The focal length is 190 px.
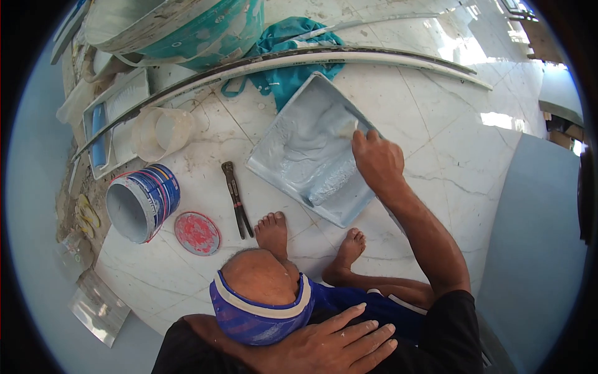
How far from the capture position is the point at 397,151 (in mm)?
304

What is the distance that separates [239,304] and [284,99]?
45.0 centimetres

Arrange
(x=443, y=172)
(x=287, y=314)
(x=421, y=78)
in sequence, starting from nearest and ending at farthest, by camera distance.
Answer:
(x=287, y=314) → (x=421, y=78) → (x=443, y=172)

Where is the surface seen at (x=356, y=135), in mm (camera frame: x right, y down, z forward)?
(108, -112, 338)

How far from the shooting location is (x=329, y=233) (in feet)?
2.021

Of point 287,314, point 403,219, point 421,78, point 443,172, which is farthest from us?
point 443,172

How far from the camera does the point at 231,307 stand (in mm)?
175

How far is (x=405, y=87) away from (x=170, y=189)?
0.775 meters

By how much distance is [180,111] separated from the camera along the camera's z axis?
38.0cm

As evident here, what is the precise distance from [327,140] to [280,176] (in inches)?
6.22

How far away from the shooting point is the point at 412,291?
35.8 cm

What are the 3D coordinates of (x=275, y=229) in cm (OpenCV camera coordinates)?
(-7.2, 10.4, 57.0)

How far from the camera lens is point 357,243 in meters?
0.623

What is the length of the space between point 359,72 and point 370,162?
32.3cm

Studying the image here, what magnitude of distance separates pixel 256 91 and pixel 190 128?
0.197m

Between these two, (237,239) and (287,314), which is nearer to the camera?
(287,314)

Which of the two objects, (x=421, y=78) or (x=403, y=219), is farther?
(x=421, y=78)

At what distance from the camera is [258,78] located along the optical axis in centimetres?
43.1

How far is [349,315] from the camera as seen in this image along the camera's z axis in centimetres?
18.7

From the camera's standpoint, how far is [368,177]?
32.4cm

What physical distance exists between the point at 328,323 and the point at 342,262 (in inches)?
17.23

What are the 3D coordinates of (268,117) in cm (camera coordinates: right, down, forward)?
(-8.1, -20.5, 47.7)

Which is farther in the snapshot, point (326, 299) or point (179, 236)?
point (179, 236)
